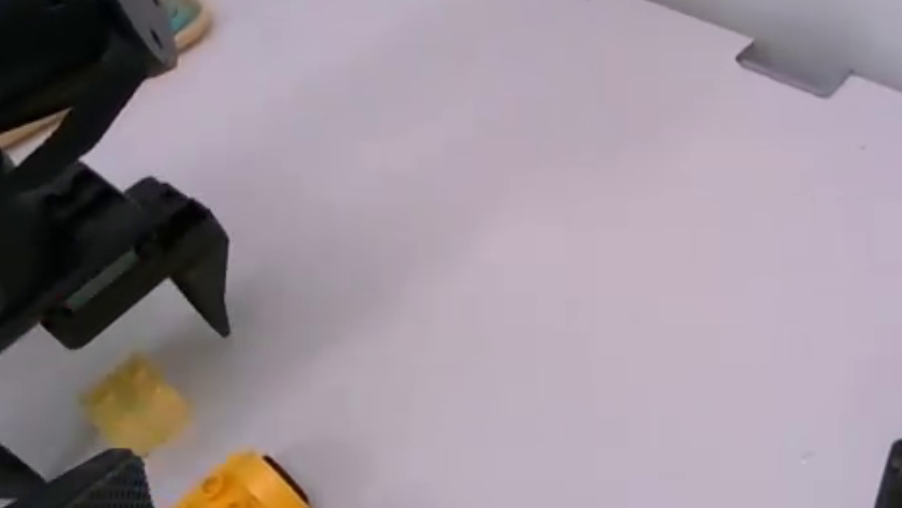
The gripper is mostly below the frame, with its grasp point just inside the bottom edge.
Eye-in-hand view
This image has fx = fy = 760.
**Question:** Tool tip moves 8 centimeters along its heading. Still short of the small yellow block at x=132, y=404 afterwards?
**Answer:** yes

**Question:** Side of the small yellow block at x=132, y=404 with respect to the end effector: left or right?
**Answer:** Should be left.

